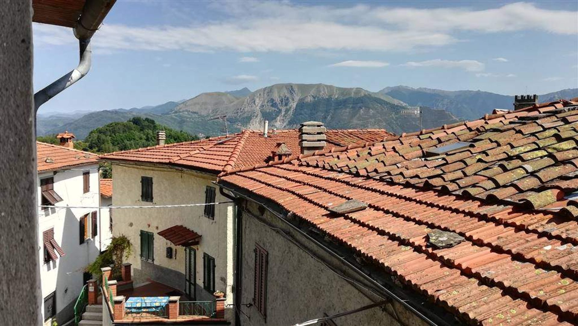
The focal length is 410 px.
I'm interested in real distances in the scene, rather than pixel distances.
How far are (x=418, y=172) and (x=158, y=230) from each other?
14.2 m

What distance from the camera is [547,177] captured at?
14.6 feet

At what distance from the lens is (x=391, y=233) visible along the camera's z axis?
13.9 feet

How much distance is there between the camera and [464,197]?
4.74 m

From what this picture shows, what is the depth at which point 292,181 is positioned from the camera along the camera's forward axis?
7.77 meters

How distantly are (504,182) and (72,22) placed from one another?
446cm

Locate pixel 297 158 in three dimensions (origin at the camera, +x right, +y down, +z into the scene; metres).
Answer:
(0.21, -0.10, 9.78)

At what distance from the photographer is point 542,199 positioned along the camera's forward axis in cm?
397

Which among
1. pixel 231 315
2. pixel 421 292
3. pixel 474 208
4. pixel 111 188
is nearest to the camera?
pixel 421 292

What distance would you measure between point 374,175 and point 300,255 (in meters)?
1.84

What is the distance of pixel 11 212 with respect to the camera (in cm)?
101

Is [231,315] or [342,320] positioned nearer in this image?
[342,320]

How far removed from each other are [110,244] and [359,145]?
14901mm

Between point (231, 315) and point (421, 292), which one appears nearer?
point (421, 292)

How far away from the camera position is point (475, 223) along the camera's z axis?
4012mm

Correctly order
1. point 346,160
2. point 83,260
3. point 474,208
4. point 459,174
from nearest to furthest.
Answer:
point 474,208
point 459,174
point 346,160
point 83,260

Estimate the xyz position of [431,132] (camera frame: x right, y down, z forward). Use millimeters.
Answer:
(2946, -639, 8539)

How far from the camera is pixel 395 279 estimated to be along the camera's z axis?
3.61m

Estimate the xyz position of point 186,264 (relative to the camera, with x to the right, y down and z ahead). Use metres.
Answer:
(-4.07, 4.06, 16.42)

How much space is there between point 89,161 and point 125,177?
22.1ft

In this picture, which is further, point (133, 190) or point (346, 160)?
point (133, 190)

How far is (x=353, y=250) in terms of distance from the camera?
167 inches

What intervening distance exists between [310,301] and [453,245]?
2757 millimetres
